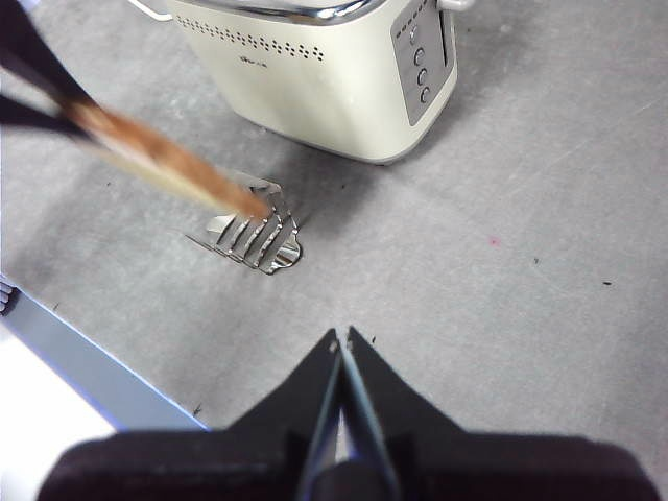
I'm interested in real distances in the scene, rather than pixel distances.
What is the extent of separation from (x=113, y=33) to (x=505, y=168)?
0.64 metres

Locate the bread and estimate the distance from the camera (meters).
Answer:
(168, 161), 0.260 meters

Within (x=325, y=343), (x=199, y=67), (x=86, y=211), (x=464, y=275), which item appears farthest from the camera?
(x=199, y=67)

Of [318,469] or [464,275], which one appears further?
[464,275]

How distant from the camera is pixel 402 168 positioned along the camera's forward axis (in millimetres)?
464

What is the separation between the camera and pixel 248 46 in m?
0.39

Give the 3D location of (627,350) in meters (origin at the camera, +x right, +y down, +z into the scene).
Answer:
(0.203, 0.072, 0.336)

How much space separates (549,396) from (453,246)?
13.9 cm

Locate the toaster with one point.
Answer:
(325, 73)

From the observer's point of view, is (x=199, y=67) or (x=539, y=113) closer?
(x=539, y=113)

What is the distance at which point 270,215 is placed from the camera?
47.8cm

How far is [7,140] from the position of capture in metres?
0.67

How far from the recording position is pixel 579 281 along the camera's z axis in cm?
36.7

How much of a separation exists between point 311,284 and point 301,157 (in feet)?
0.50

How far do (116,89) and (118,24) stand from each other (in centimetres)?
15.7

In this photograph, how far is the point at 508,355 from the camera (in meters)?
0.35

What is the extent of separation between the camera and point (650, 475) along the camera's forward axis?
0.976 feet

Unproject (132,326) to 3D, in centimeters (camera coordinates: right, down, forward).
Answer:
(-20.5, 7.5, 46.0)

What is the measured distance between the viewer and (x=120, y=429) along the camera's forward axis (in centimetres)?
41.8
